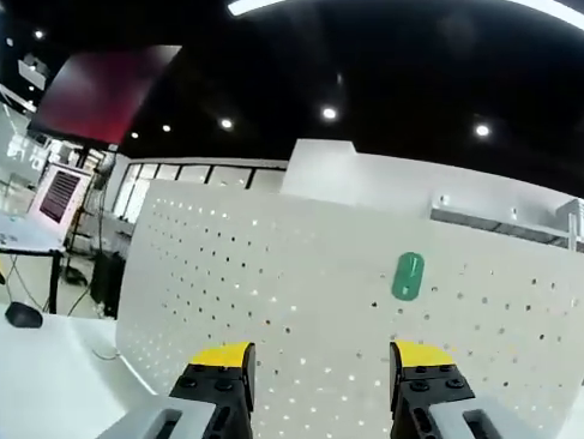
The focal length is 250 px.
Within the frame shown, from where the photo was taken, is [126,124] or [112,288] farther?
[112,288]

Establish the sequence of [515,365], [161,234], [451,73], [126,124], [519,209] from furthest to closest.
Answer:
[519,209] → [451,73] → [126,124] → [161,234] → [515,365]

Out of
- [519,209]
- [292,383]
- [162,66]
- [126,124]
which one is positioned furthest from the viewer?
[519,209]

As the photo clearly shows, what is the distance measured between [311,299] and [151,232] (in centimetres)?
31.3

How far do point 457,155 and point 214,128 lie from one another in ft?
11.197

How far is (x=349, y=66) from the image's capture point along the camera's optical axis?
1.991 metres

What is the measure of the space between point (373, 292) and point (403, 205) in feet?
8.459

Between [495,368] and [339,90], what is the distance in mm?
2608

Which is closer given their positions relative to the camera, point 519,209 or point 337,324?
point 337,324

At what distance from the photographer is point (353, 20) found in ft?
5.039

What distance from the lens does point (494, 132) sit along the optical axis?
182.9cm

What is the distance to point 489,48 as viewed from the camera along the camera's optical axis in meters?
1.169

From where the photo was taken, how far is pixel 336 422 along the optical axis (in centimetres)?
19.4

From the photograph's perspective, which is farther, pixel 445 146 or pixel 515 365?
pixel 445 146

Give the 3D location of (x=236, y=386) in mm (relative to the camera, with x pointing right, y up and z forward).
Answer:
(-20, -54, 68)

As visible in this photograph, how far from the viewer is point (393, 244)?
0.223 meters

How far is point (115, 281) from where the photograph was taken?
197.8cm

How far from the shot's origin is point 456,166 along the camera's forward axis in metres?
2.477

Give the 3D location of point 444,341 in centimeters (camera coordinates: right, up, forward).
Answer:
(13.3, -10.9, 17.7)

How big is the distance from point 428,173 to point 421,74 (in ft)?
3.797

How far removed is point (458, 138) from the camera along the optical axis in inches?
84.39

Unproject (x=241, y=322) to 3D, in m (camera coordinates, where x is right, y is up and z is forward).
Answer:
(-0.060, -0.117, 0.272)

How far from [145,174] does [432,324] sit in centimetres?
639.4
